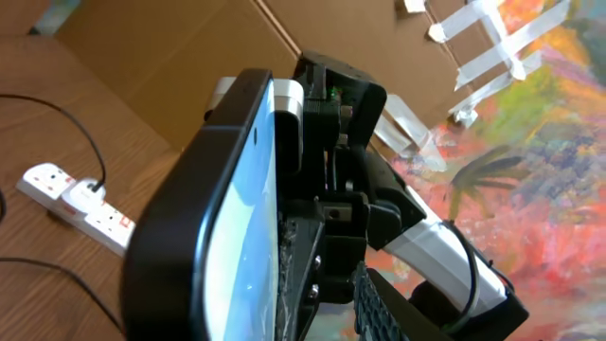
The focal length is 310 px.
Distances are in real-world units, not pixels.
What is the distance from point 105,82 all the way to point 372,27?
0.698 m

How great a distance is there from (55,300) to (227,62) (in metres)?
0.598

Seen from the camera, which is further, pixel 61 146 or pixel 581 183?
pixel 581 183

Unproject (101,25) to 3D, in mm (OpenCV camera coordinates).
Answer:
(-487, -352, 733)

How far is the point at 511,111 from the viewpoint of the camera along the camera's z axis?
87.9 centimetres

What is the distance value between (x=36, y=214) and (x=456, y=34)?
0.957m

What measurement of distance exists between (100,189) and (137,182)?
165mm

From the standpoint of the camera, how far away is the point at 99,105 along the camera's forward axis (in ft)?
2.373

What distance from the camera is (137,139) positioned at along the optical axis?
2.491 ft

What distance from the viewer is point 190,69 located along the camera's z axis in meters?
0.783

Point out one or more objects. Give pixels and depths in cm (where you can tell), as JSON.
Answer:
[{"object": "socket", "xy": [77, 201], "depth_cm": 47.0}, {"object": "cardboard wall", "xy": [189, 57], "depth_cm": 77.0}, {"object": "colourful painted panel", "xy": [540, 123], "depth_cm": 89.9}, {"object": "phone", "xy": [240, 218]}]

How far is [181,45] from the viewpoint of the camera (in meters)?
0.758

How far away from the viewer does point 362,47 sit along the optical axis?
78.6cm

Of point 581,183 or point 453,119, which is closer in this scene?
point 453,119

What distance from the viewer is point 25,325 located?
14.70 inches

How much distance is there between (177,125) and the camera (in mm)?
845

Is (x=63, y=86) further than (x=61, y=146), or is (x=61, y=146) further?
(x=63, y=86)

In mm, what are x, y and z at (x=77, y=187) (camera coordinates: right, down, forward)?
(-356, 25, 479)
